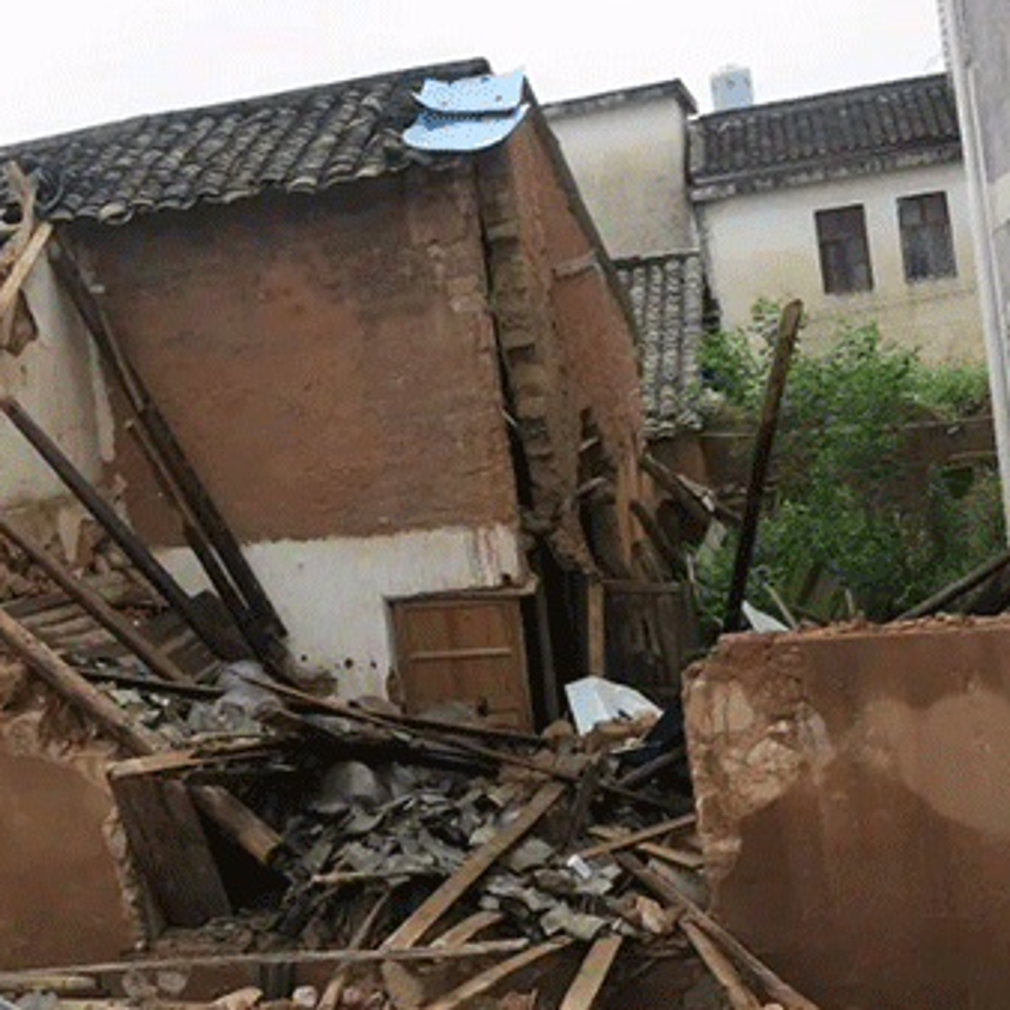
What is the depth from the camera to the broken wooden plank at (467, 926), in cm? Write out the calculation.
Edge pixels: (438, 948), (499, 911)
True size across the line of sight: about 36.5 cm
Size in pixels = sqrt((499 - 438)^2 + (948 - 911)^2) = 71 px
Focal length: about 1580 px
Depth = focal length * true size / size in pixels = 1580 * 36.5 / 71 = 812.3 cm
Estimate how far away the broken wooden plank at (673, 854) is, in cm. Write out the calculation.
Edge pixels: (637, 848), (703, 864)
True size across the line of sight: about 35.7 cm
Size in pixels = sqrt((703 - 637)^2 + (864 - 848)^2) = 68 px
Depth = focal length * true size / size in pixels = 1580 * 35.7 / 68 = 829.5 cm
